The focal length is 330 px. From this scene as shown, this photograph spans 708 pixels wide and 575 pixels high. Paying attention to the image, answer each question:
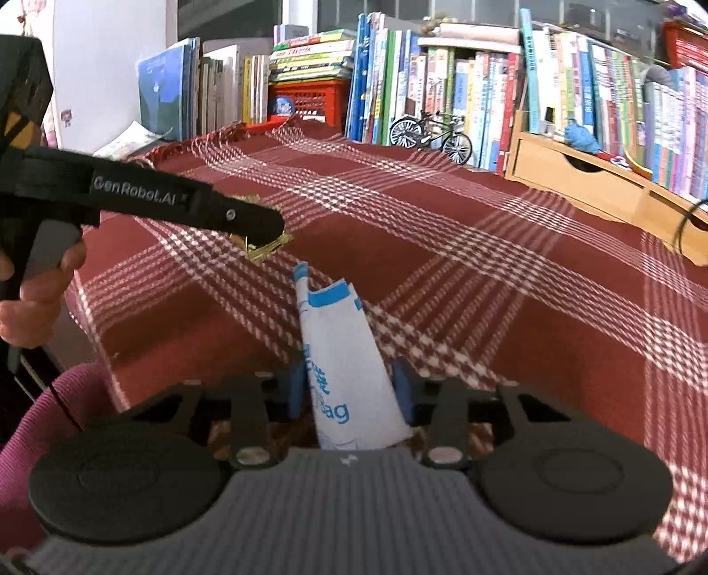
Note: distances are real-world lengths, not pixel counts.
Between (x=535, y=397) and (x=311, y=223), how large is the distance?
26.9 cm

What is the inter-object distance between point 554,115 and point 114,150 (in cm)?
85.9

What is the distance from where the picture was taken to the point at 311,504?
0.044 metres

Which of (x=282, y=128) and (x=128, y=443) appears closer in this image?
(x=128, y=443)

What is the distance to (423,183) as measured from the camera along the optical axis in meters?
0.427

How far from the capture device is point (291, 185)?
400mm

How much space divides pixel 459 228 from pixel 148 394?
0.304 metres

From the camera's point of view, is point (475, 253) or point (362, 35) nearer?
point (475, 253)

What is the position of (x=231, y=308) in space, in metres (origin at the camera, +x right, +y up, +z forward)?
(-0.081, -0.017, 0.215)

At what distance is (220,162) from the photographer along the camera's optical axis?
0.495 metres

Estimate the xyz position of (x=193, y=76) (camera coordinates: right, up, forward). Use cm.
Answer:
(-31.8, 41.8, 51.7)

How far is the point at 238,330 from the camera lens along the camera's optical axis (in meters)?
0.198

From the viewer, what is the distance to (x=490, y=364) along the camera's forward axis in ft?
0.585

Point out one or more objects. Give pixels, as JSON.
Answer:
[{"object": "pink seat", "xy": [49, 412]}, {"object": "gold wrapper", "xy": [262, 250]}]

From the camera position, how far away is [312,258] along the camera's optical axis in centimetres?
26.5

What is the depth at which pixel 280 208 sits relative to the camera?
0.342 m

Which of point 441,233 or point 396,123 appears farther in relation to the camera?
point 396,123

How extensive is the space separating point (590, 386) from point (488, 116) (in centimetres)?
52.1
